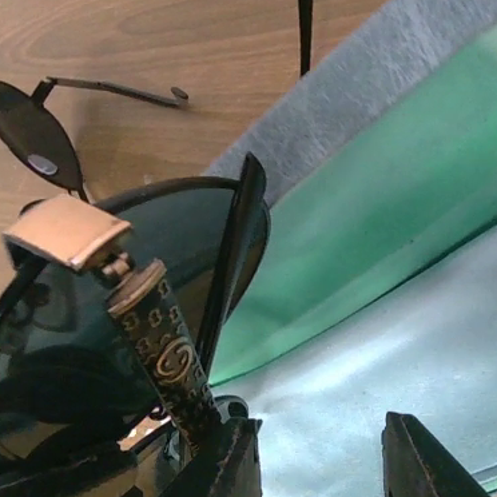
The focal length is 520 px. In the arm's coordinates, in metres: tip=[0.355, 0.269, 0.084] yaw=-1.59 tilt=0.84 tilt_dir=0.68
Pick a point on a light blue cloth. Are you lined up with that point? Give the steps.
Light blue cloth: at (476, 342)
Spot straight below the gripper: (452, 407)
Error right in the picture ≈ 0.009 m
Error up in the picture ≈ 0.018 m
Picture right, in the arm's axes = (cos(yaw), sin(yaw)) = (cos(-1.59), sin(-1.59)) = (-0.019, -1.000)
Picture up, in the arm's axes = (-sin(yaw), cos(yaw)) = (1.000, -0.019)
Move = error right × picture right + error up × picture up = 0.009 × (-0.019, -1.000) + 0.018 × (1.000, -0.019) = (0.018, -0.009) m
Goal = tip + move = (0.355, 0.269) + (0.018, -0.009) = (0.373, 0.260) m
Distance to move = √(0.018² + (-0.009)²) = 0.02012 m
Lined up (within 0.02 m)? 0.02012 ≥ 0.02, so no
